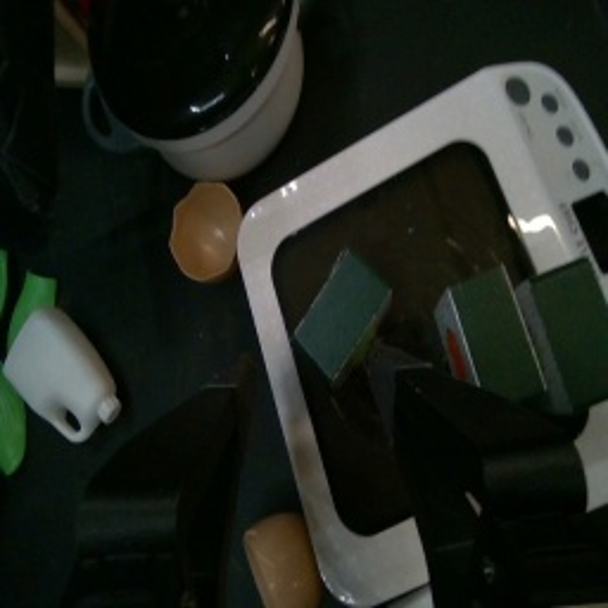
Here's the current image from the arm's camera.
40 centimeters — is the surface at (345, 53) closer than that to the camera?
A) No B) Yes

B)

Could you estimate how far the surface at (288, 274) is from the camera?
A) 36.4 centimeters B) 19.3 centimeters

B)

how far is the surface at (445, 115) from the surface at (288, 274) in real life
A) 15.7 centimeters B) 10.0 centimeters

B)

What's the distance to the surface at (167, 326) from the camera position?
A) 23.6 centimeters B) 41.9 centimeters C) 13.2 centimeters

A)

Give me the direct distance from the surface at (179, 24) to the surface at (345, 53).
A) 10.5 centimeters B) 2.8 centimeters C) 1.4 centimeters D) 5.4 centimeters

A)

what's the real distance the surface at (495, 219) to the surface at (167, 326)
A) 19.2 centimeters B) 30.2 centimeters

A)

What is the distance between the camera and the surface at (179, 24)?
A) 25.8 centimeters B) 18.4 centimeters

B)

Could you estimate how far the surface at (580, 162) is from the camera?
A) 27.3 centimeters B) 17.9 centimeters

B)

